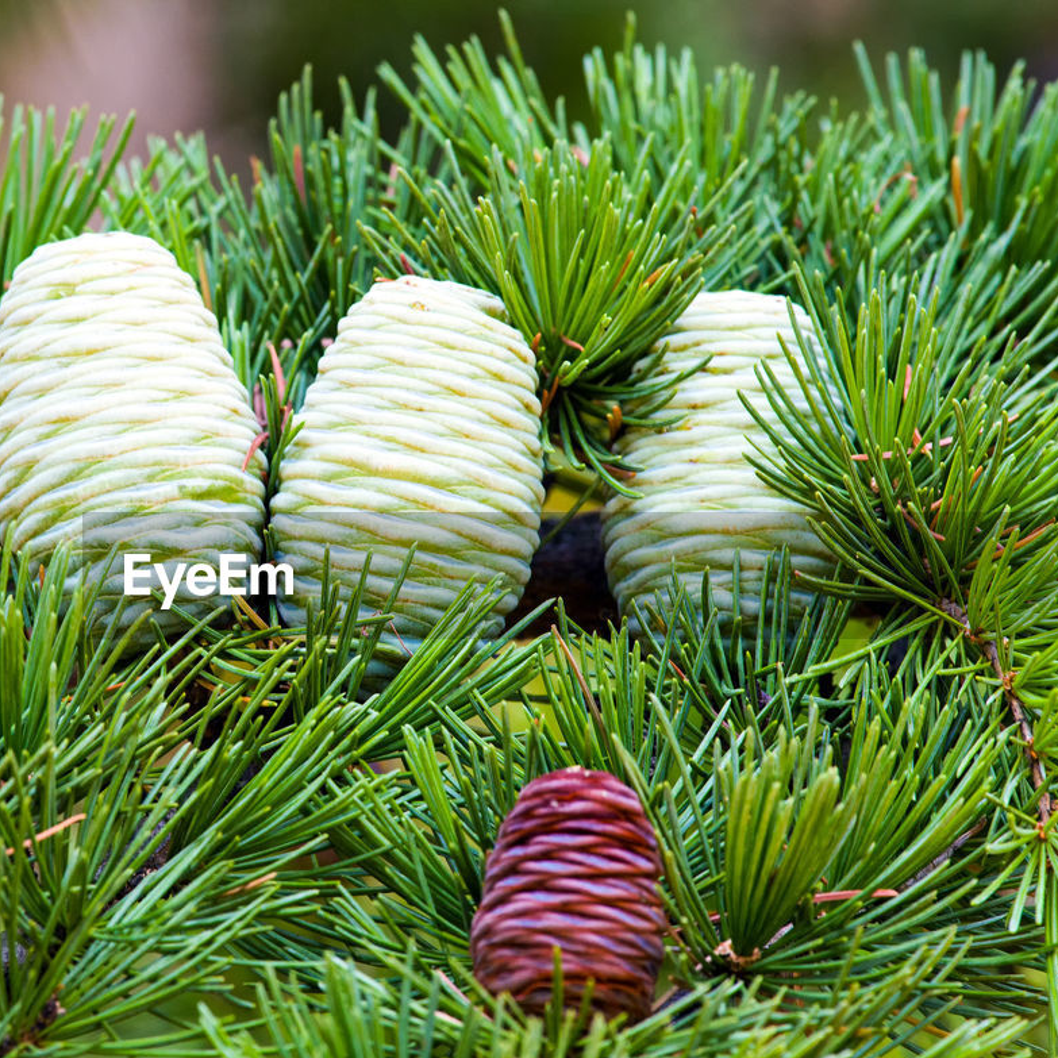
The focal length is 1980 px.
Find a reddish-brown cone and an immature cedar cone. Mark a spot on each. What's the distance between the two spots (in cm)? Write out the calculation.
Reddish-brown cone: pixel (572, 896), depth ≈ 33.7 cm
Immature cedar cone: pixel (415, 462), depth ≈ 40.9 cm
Difference across the image ≈ 8.2 cm
Depth difference = 40.9 - 33.7 = 7.2 cm
Distance = √(difference across the image² + depth difference²) = √(8.2² + 7.2²) = 10.9 cm
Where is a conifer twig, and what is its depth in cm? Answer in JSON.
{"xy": [1010, 700], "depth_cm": 40.0}
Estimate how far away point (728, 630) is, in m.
0.427
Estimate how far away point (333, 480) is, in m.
0.410
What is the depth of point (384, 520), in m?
0.407
